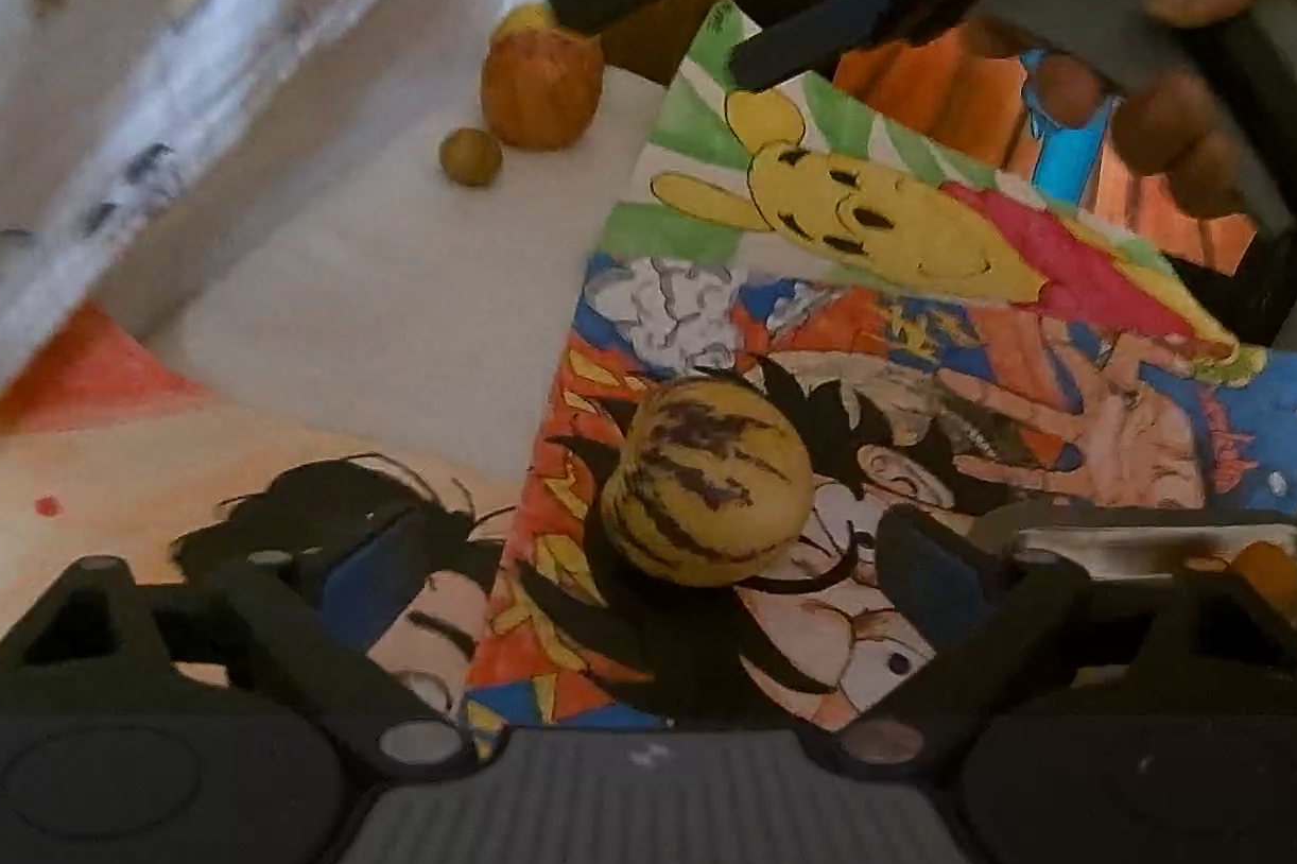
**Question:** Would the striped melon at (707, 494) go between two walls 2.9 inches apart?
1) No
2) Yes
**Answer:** 2

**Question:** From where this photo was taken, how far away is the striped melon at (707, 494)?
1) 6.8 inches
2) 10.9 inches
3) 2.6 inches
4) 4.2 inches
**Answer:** 1

